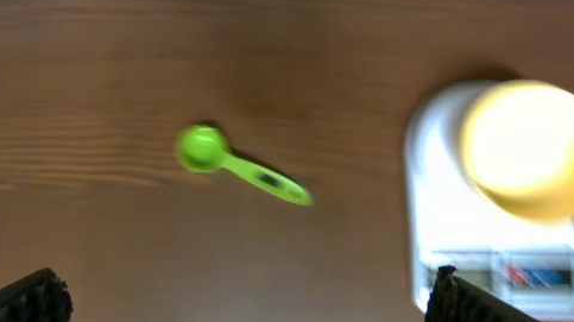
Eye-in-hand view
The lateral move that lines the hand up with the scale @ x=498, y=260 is 23.2 centimetres to the right.
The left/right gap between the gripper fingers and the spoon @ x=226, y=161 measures 2.6 centimetres to the left.
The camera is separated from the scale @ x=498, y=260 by 35.9 centimetres.
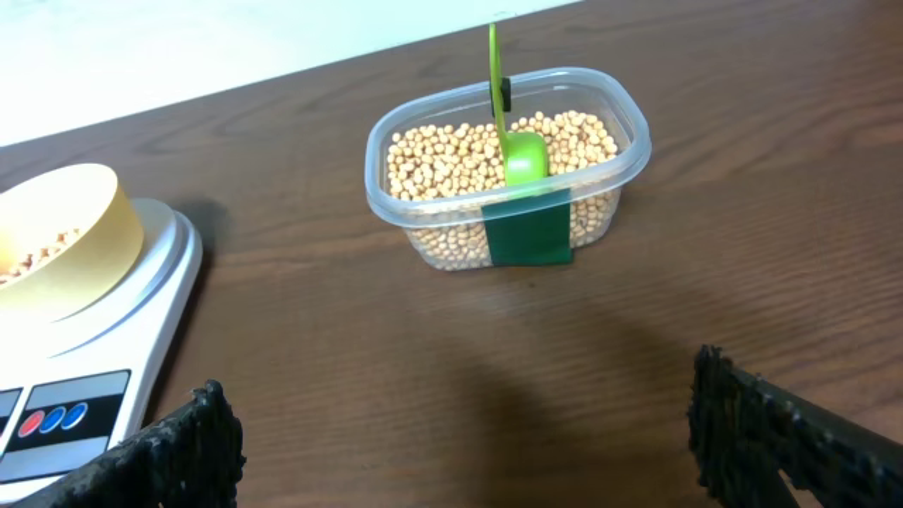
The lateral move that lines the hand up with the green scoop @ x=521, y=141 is 4.3 centimetres to the right.
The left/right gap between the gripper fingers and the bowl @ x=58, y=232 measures 29.3 centimetres to the left.
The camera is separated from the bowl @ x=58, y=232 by 33.9 centimetres.
